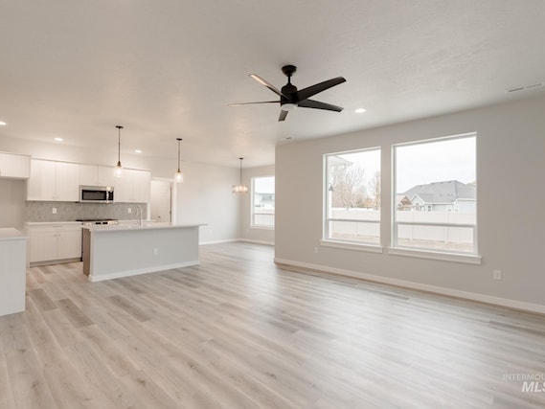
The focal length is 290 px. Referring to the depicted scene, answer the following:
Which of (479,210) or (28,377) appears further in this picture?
(479,210)

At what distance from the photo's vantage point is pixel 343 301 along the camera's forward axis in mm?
3993

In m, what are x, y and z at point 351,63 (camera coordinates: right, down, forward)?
(0.78, -1.40, 2.89)

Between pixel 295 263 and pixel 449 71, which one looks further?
pixel 295 263

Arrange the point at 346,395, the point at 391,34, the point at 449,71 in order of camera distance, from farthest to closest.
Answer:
the point at 449,71
the point at 391,34
the point at 346,395

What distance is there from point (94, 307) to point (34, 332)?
2.44 feet

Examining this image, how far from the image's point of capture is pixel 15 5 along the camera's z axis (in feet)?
6.70

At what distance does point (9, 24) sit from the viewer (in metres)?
2.25

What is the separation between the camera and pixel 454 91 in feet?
11.7

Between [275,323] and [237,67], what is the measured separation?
2.78 metres

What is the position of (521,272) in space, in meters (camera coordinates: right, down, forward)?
(3.24, 0.89, 3.83)

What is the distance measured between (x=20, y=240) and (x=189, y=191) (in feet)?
18.5

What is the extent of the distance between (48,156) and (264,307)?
6049 mm

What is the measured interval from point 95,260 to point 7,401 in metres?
3.31

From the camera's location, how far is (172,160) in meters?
8.52

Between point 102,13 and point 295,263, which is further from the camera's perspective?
point 295,263

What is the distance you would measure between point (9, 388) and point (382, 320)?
339cm

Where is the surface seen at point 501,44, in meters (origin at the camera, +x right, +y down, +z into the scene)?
(1.98, -1.39, 2.55)

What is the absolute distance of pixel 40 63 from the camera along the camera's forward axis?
2.87m

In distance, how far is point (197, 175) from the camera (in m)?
9.22

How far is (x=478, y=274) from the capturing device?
4134 millimetres

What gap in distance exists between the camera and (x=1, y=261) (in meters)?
3.35

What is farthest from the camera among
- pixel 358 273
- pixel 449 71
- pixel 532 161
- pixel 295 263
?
pixel 295 263
